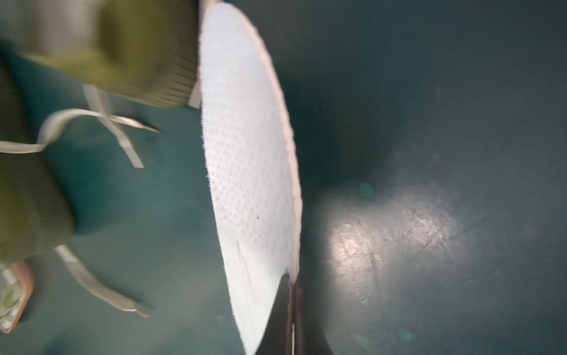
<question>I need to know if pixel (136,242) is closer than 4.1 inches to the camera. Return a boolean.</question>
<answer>False</answer>
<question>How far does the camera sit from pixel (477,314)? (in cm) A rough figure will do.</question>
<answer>Approximately 13 centimeters</answer>
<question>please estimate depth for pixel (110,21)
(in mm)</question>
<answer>Approximately 101 millimeters</answer>
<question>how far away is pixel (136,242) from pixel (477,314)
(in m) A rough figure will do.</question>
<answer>Approximately 0.31 meters</answer>
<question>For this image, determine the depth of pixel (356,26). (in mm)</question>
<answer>Approximately 125 millimeters</answer>
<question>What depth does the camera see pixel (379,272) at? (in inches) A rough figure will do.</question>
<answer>Approximately 6 inches</answer>
